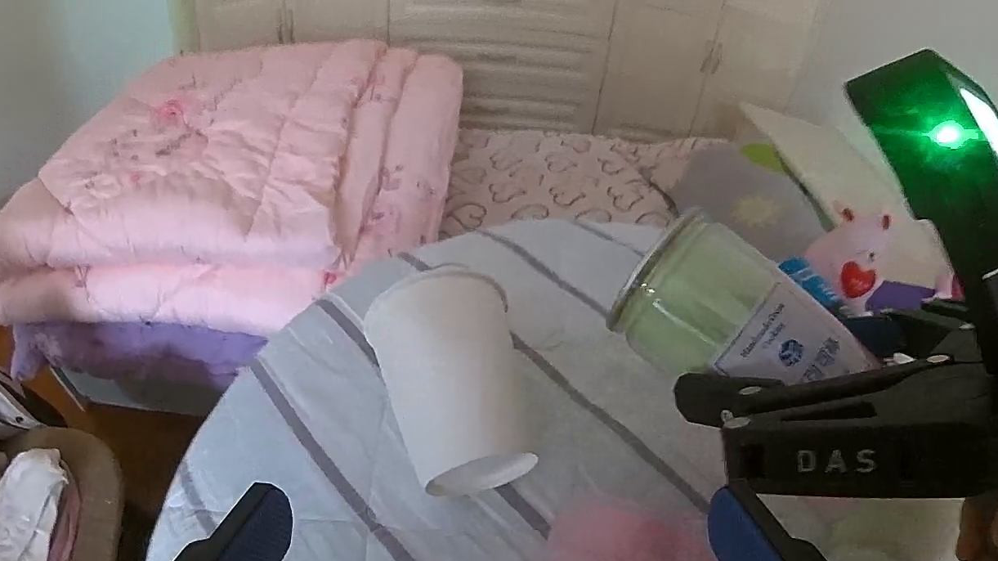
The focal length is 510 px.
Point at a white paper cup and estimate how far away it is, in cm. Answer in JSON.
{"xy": [436, 333], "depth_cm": 21.3}
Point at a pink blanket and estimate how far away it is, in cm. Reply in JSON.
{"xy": [232, 181], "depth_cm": 68.7}
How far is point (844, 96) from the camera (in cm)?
126.4
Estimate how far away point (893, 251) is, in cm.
84.8
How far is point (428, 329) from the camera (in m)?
0.213
